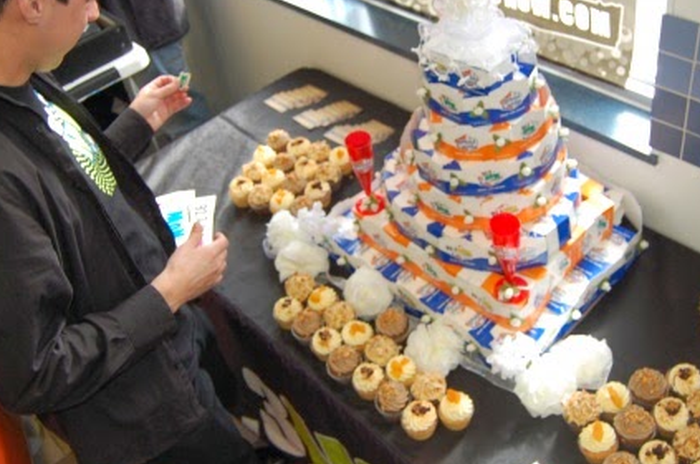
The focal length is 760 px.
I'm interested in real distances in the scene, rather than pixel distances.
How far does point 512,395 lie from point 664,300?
40cm

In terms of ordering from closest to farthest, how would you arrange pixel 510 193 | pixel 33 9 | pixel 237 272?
pixel 33 9
pixel 510 193
pixel 237 272

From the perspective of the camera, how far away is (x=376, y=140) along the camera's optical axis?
2134mm

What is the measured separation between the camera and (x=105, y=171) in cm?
146

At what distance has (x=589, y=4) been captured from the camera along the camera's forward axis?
1.72 meters

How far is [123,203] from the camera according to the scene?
4.81ft

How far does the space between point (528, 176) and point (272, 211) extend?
767mm

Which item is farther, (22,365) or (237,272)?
(237,272)

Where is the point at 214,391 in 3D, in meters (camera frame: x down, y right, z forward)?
(0.38, -0.32, 1.85)

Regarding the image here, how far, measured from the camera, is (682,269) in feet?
5.36

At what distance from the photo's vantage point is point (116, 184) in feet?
4.87

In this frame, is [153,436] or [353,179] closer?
[153,436]

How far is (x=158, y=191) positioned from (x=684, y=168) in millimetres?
1358

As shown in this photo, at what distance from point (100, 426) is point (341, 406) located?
0.47 metres

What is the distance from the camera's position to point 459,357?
60.9 inches

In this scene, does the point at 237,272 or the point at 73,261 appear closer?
the point at 73,261

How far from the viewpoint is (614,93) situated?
5.79 ft

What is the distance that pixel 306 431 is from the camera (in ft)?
6.26

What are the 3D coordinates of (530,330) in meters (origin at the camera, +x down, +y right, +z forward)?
(0.19, 0.36, 1.49)

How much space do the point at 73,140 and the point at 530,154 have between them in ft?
2.78

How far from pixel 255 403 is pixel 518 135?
115 centimetres

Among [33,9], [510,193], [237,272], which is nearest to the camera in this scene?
[33,9]

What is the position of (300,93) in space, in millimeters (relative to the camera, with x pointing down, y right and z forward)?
(-435, -155, 2397)
